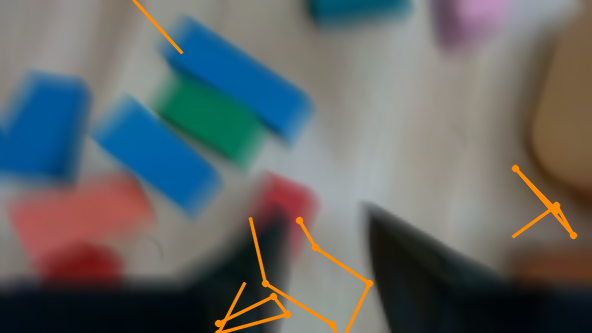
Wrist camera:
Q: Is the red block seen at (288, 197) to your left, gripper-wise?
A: yes
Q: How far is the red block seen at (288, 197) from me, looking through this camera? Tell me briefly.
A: Roughly 0.169m.
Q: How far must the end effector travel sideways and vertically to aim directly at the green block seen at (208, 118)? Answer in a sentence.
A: Correction is 0.063m left and 0.021m up.
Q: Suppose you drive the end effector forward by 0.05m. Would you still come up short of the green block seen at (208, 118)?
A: yes
